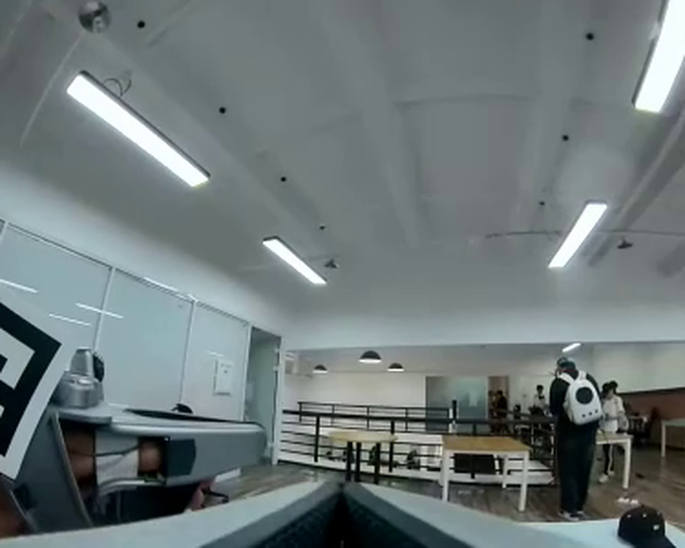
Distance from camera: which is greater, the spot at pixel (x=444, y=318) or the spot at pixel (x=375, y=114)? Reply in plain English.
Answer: I think the spot at pixel (x=444, y=318).
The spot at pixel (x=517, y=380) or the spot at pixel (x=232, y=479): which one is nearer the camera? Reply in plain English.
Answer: The spot at pixel (x=232, y=479) is closer.
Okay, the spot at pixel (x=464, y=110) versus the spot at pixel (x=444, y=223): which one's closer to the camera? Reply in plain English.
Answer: the spot at pixel (x=464, y=110)
